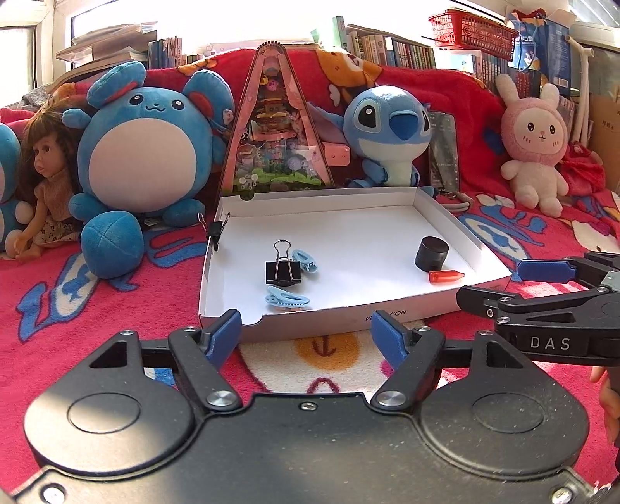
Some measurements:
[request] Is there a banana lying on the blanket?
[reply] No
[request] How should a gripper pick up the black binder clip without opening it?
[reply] Grip its black body, without squeezing the wire handles together
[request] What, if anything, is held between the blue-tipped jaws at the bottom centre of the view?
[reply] Nothing
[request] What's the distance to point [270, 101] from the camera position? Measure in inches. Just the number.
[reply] 14
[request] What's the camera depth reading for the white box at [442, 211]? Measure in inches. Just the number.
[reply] 15
